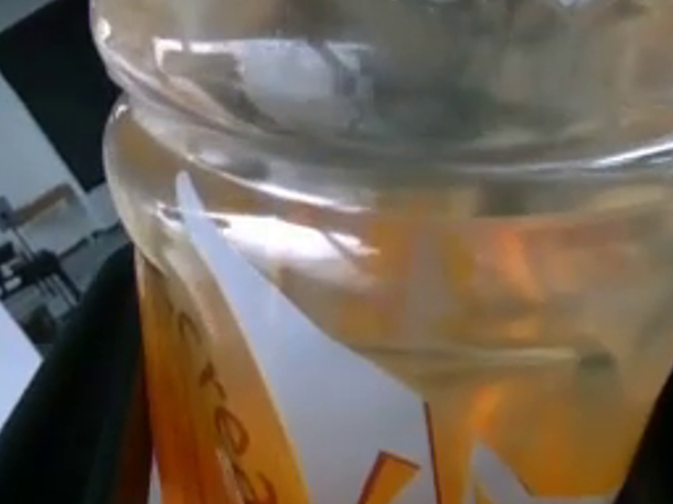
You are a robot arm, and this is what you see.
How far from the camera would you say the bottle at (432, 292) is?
Depth: 7.6 centimeters.
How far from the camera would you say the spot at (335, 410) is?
Depth: 7.9 centimeters.
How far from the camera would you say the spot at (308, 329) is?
Depth: 7.7 centimeters.
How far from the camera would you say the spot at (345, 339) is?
Depth: 7.7 centimeters.
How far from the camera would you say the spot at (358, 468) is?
Depth: 8.1 centimeters.
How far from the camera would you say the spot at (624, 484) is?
Depth: 8.8 centimeters.
